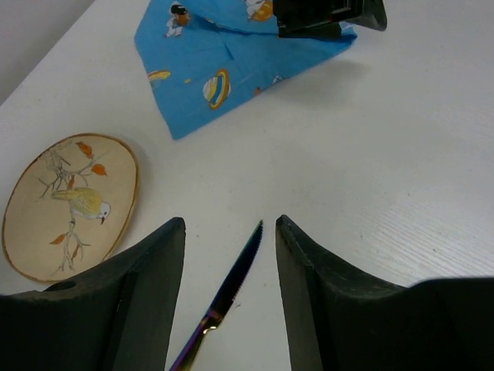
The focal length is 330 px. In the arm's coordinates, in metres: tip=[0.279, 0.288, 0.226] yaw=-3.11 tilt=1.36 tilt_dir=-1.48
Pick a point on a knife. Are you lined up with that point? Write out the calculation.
Knife: pixel (225, 296)
Spot straight below the gripper: (292, 291)
Gap right in the picture ≈ -0.069 m
Gap up in the picture ≈ 0.000 m
Picture right, in the arm's axes = (cos(yaw), sin(yaw)) = (cos(-3.11), sin(-3.11)) = (-1.000, -0.032)
Picture up, in the arm's axes = (-sin(yaw), cos(yaw)) = (0.032, -1.000)
Move = gap right × picture right + gap up × picture up = -0.069 × (-1.000, -0.032) + 0.000 × (0.032, -1.000) = (0.069, 0.002) m
New position = tip + move = (0.279, 0.288) + (0.069, 0.002) = (0.348, 0.290) m
Length of the move = √(0.069² + 0.002²) = 0.069 m
Lined up (within 0.02 m)? 0.069 ≥ 0.02, so no
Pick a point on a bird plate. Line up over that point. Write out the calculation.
Bird plate: pixel (69, 208)
Spot straight below the gripper: (292, 291)
Gap right in the picture ≈ -0.276 m
Gap up in the picture ≈ 0.116 m
Picture right, in the arm's axes = (cos(yaw), sin(yaw)) = (cos(-3.11), sin(-3.11)) = (-1.000, -0.032)
Picture up, in the arm's axes = (-sin(yaw), cos(yaw)) = (0.032, -1.000)
Move = gap right × picture right + gap up × picture up = -0.276 × (-1.000, -0.032) + 0.116 × (0.032, -1.000) = (0.280, -0.107) m
New position = tip + move = (0.279, 0.288) + (0.280, -0.107) = (0.559, 0.181) m
Length of the move = √(0.280² + (-0.107)²) = 0.300 m
Lined up already (within 0.02 m)? 0.300 ≥ 0.02, so no
